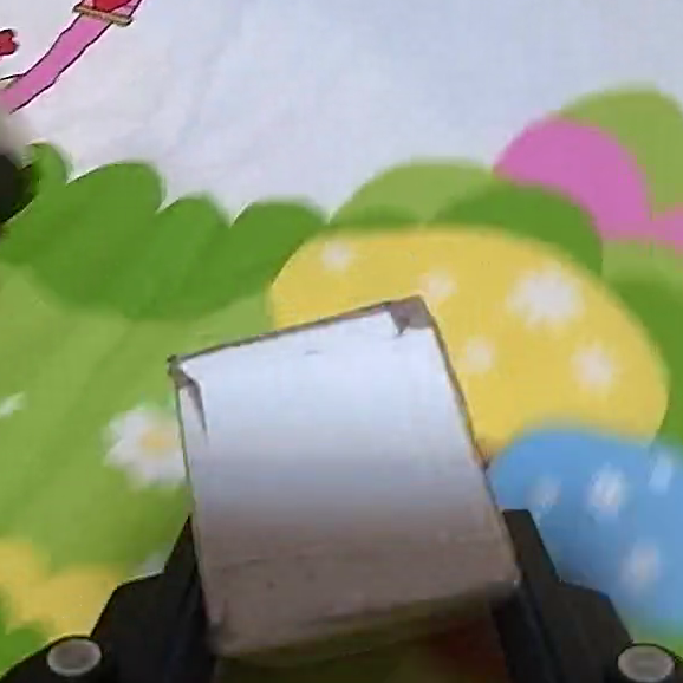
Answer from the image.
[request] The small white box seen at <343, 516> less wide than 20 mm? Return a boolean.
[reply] false
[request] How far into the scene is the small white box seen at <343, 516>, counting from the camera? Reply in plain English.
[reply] Relative to the camera, the small white box seen at <343, 516> sits at a depth of 0.087 m.
